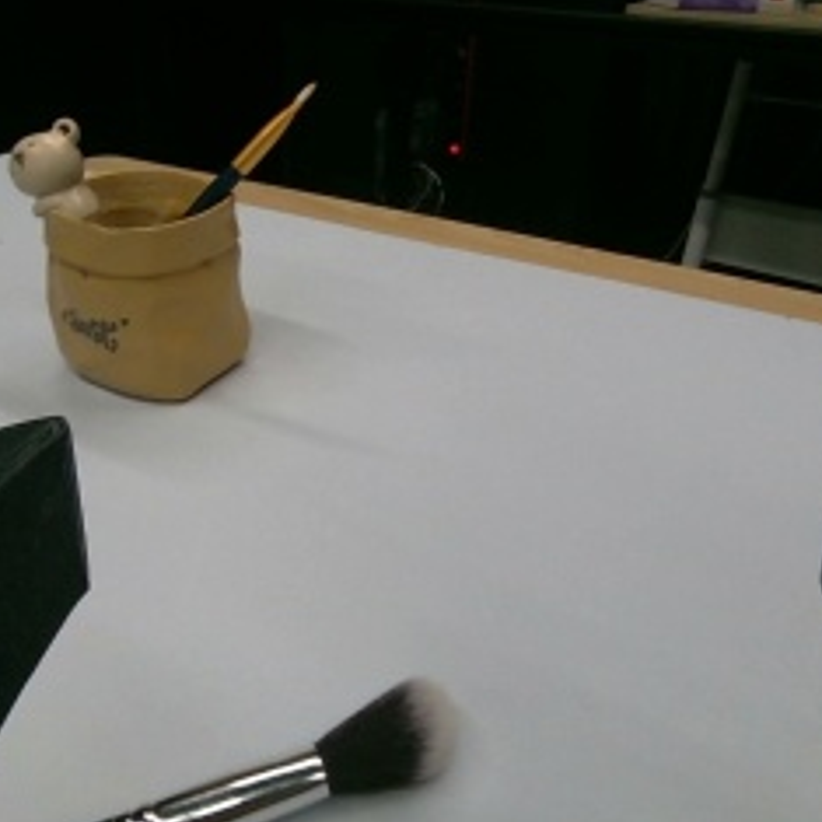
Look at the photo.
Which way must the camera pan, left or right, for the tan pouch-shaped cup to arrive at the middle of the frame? left
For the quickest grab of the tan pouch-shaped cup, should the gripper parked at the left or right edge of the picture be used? left
